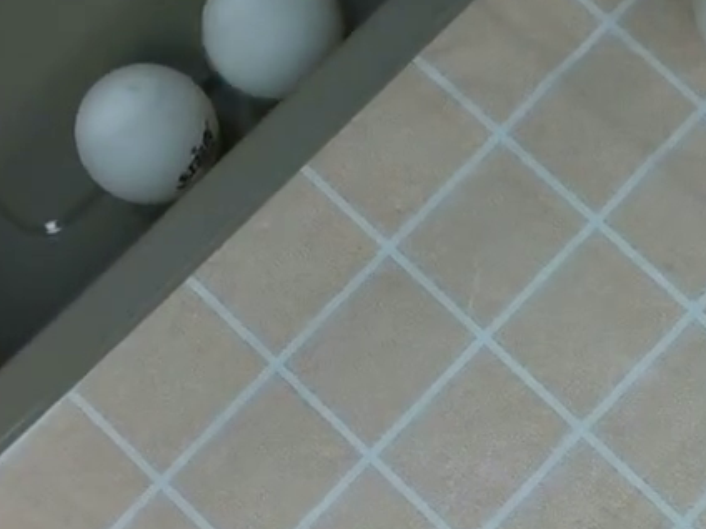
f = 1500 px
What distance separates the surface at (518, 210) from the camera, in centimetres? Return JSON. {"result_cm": 44.6}
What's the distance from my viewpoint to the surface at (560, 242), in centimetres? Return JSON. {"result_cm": 44.2}
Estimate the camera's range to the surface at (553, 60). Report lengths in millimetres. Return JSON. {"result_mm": 454}
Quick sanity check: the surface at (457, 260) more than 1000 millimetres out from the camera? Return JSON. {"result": false}
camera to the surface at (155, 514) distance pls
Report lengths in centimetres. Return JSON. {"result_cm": 44.5}
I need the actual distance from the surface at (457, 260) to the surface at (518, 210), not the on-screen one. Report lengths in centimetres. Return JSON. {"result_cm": 2.4}
